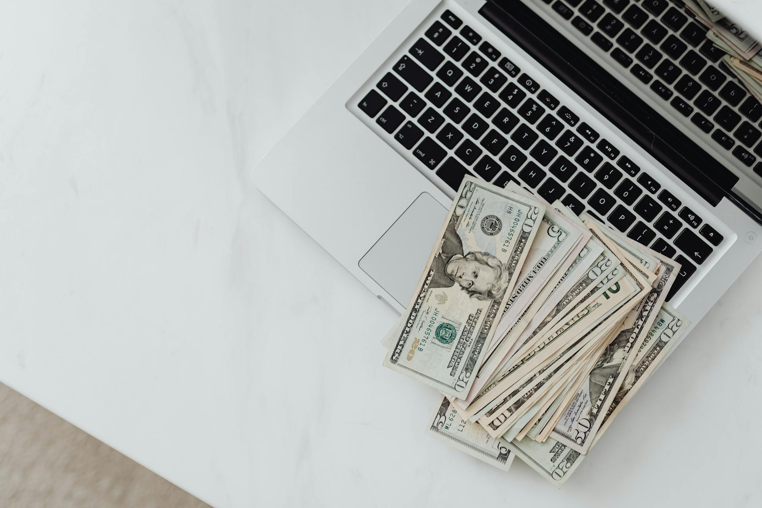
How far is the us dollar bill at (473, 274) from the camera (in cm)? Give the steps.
Endpoints: (508, 191), (425, 382)
Actual size: about 23.0 cm
Apparent size = sqrt((508 - 425)^2 + (382 - 191)^2) = 208 px
Focal length: about 580 px
Distance from the camera = focal length * actual size / apparent size = 580 * 23.0 / 208 = 64.1 cm
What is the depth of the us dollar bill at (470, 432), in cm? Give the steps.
Endpoints: (434, 414), (513, 459)
Actual size: about 9.8 cm
Apparent size = sqrt((513 - 434)^2 + (459 - 414)^2) = 91 px
Distance from the camera = focal length * actual size / apparent size = 580 * 9.8 / 91 = 62.5 cm
